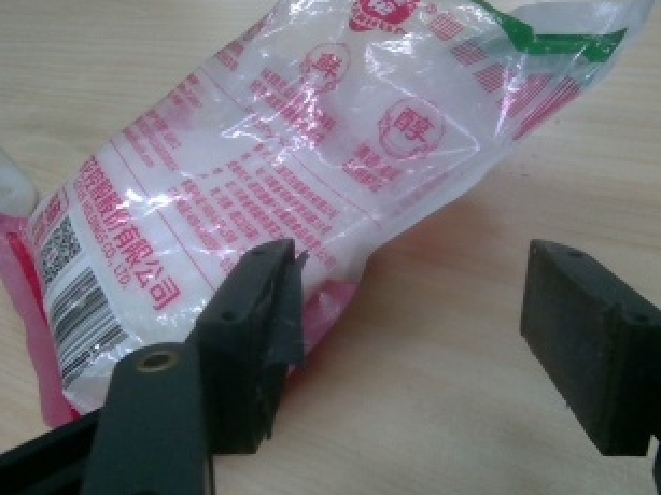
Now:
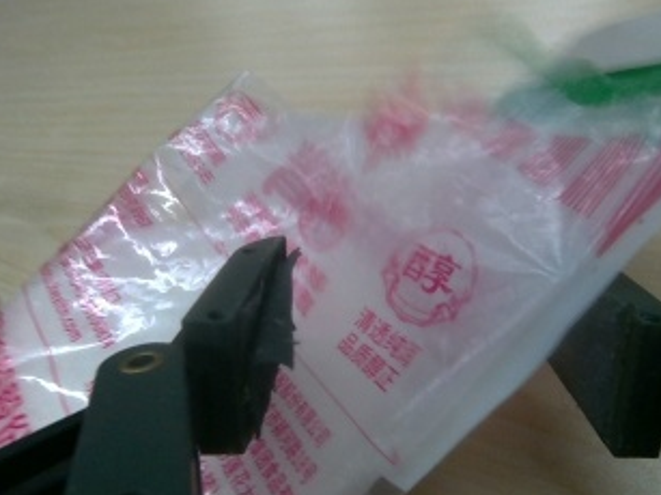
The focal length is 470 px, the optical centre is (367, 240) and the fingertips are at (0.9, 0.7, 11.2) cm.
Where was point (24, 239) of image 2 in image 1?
[60, 153]
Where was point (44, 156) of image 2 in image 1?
[71, 93]
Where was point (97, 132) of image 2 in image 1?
[122, 79]
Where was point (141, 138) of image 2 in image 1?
[163, 86]
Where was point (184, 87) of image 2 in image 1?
[197, 51]
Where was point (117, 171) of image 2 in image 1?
[140, 108]
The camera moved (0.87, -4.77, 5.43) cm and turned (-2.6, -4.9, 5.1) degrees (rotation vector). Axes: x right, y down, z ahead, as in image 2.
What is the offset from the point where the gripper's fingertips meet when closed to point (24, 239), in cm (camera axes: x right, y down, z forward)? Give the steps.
In image 1: (60, 153)
Lens distortion: small
With the camera's turn undone = (60, 153) rotated by (2.6, 4.9, -5.1) degrees = (105, 161)
Parallax in x = 105 - 24 = 81 px
Pixels from centre = 105 - 367 = -262 px
Depth = (focal length × move right - pixels from centre × move ahead) / parallax = (470 × 0.87 - (-262) × 5.43) / 81 = (408.9 - (-1422.66)) / 81 = 1831.56 / 81 = 22.6 cm
Right of the camera ≈ -16.7 cm
Down from the camera ≈ 0.0 cm
Offset = (right, down, depth) - fingertips = (-16.7, 0.0, 22.6) - (0.9, 0.7, 11.2) = (-17.6, -0.7, 11.4) cm
If I closed now, would that point be between the fingertips? no
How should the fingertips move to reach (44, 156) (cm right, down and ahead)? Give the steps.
In image 1: (71, 93)
Lens distortion: small
With the camera's turn undone = (71, 93) rotated by (2.6, 4.9, -5.1) degrees = (109, 102)
Parallax in x = 109 - 44 = 65 px
Pixels from centre = 109 - 367 = -258 px
Depth = (focal length × move right - pixels from centre × move ahead) / parallax = (470 × 0.87 - (-258) × 5.43) / 65 = (408.9 - (-1400.94)) / 65 = 1809.84 / 65 = 27.8 cm
Right of the camera ≈ -19.3 cm
Down from the camera ≈ -5.1 cm
Offset = (right, down, depth) - fingertips = (-19.3, -5.1, 27.8) - (0.9, 0.7, 11.2) = (-20.2, -5.8, 16.6) cm
If I closed now, would that point be between the fingertips? no
